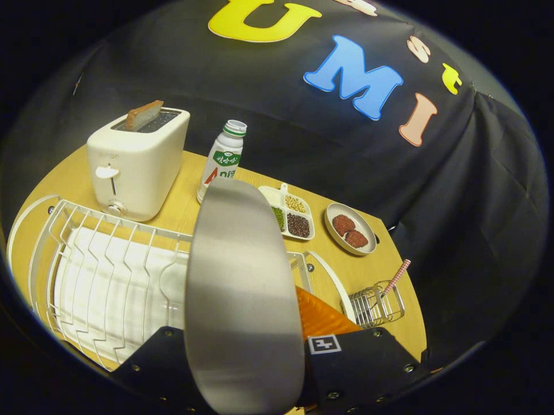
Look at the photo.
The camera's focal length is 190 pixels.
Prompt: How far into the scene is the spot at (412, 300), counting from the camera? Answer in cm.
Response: 41.6

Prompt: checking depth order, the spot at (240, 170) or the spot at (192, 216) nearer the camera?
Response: spot at (192, 216)

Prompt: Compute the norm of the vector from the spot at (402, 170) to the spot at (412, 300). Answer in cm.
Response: 66.3

